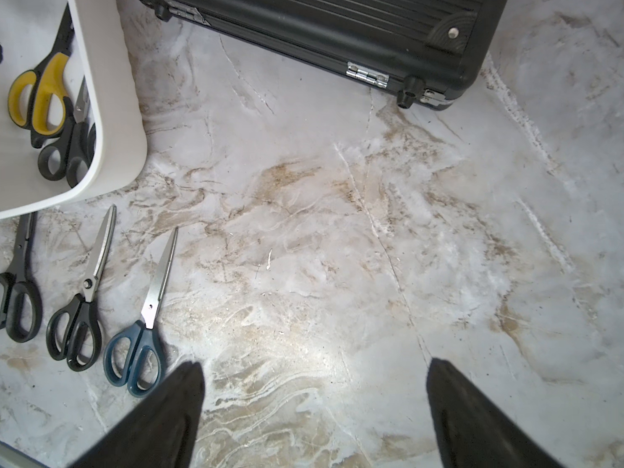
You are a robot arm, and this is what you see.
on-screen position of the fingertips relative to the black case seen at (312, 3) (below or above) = below
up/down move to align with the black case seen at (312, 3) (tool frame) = up 12.2 centimetres
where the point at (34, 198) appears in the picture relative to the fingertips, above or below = above
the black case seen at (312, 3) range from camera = 19.1 centimetres
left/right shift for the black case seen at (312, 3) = left 0.5 centimetres
